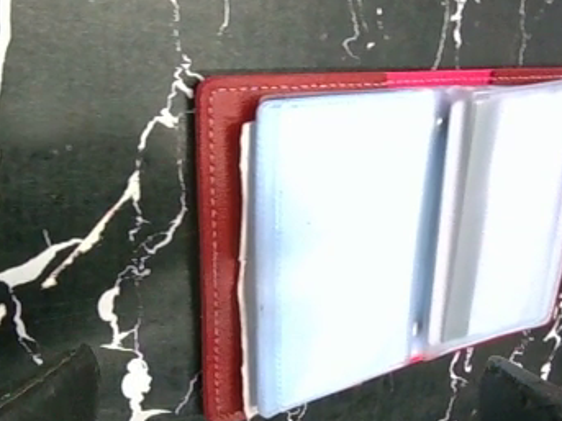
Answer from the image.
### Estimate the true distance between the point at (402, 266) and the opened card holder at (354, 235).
~0.025m

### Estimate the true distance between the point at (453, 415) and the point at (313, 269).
~0.120m

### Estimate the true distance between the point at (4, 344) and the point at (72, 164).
~0.049m

